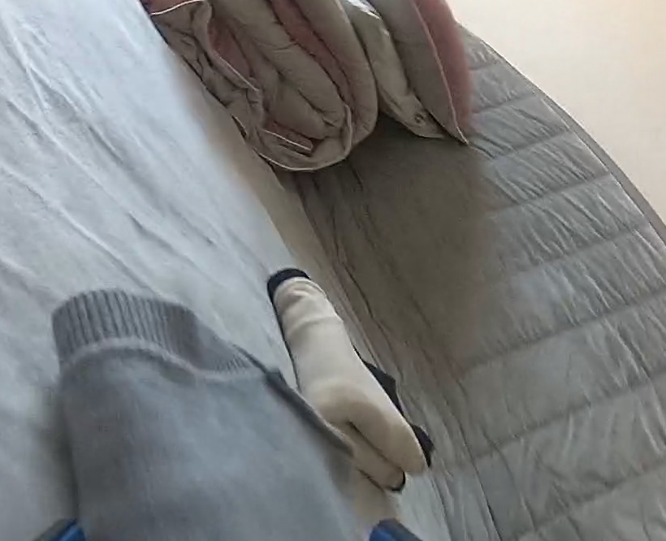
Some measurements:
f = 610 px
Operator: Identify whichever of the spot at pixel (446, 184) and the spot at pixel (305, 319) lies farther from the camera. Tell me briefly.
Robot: Looks like the spot at pixel (446, 184).
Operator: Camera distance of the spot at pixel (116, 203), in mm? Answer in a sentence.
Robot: It's roughly 326 millimeters from the lens.
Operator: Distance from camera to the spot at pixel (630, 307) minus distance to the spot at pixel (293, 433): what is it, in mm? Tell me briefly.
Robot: About 787 millimeters.
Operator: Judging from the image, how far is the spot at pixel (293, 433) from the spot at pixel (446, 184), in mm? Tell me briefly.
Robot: About 1030 millimeters, straight-line.
